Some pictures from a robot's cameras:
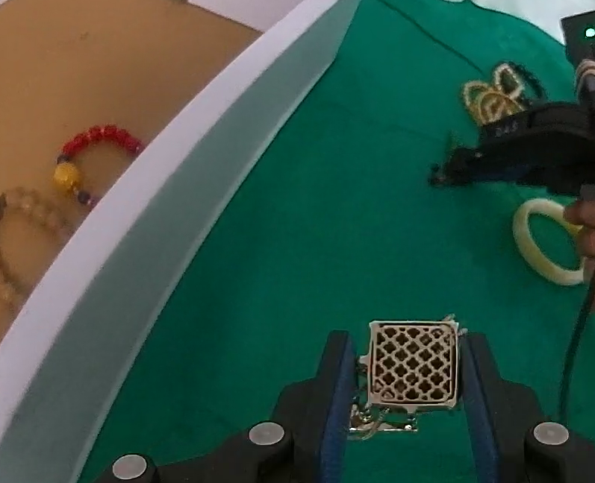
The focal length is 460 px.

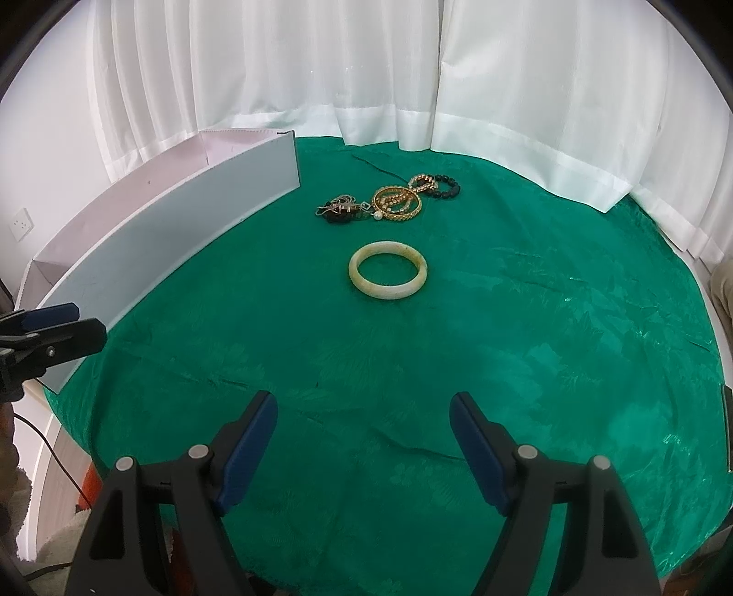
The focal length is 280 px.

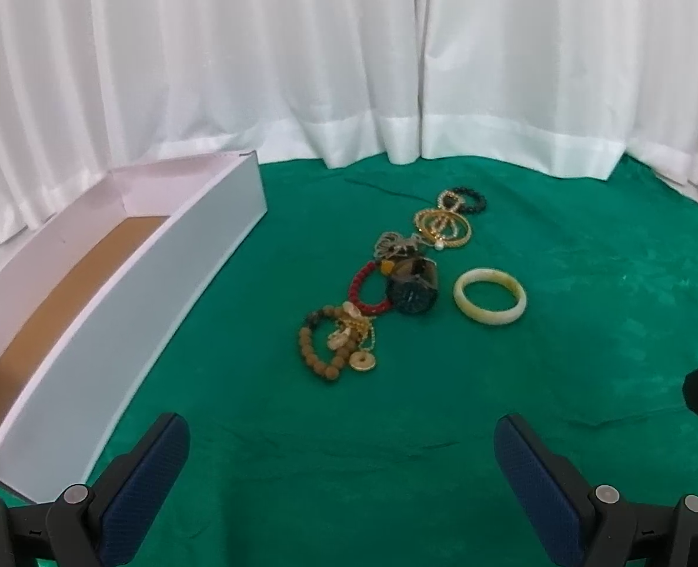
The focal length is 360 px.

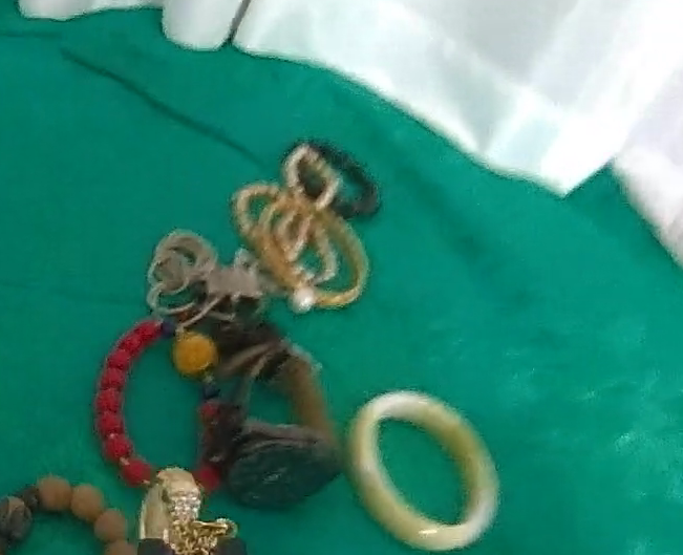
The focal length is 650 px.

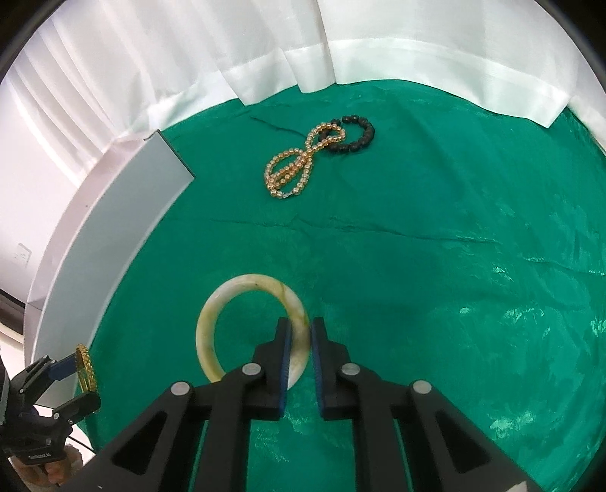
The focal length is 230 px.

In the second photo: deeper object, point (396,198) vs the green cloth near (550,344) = point (396,198)
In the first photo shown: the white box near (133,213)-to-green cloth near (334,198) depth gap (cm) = 14.9
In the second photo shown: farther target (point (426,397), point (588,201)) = point (588,201)
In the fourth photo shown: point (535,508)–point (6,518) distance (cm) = 25.4
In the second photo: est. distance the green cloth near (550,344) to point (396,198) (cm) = 27.2
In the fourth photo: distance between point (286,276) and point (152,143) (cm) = 12.0
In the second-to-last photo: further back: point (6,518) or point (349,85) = point (349,85)
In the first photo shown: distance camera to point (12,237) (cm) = 22.3
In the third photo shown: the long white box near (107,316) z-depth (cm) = 25.6
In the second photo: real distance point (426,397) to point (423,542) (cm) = 10.4
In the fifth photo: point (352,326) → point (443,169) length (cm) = 17.3
